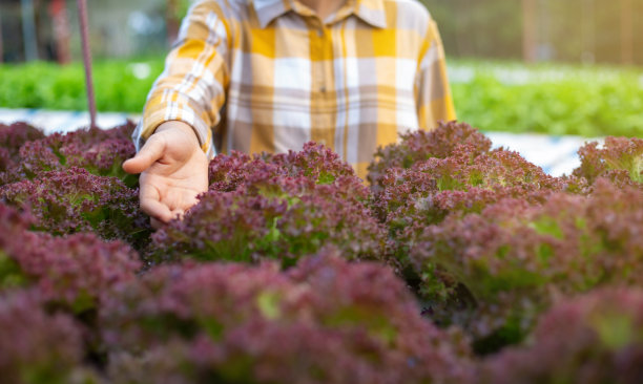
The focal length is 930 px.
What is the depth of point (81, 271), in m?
0.92
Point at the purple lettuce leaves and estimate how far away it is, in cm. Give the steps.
Pixel: (271, 227)
Endpoints: (153, 235), (376, 222)
Span in the image = sqrt((376 - 153)^2 + (235 - 222)^2) = 223 px
Real span: about 24.5 cm
Distance from the camera = focal length * real span / span in the image = 930 * 24.5 / 223 = 102.2 cm
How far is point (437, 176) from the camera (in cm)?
115.8
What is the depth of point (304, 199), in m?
1.03
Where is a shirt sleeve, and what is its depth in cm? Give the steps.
Pixel: (433, 82)
Endpoints: (431, 19), (434, 127)
Span in the image = sqrt((434 - 431)^2 + (127 - 19)^2) = 108 px
Real span: about 20.2 cm
Distance from the camera = focal length * real span / span in the image = 930 * 20.2 / 108 = 173.9 cm
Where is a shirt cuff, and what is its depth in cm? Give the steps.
Pixel: (177, 115)
Endpoints: (141, 119), (211, 131)
Span in the image = sqrt((211 - 141)^2 + (131 - 119)^2) = 71 px
Real span: about 9.8 cm
Distance from the camera = focal length * real span / span in the image = 930 * 9.8 / 71 = 128.4 cm
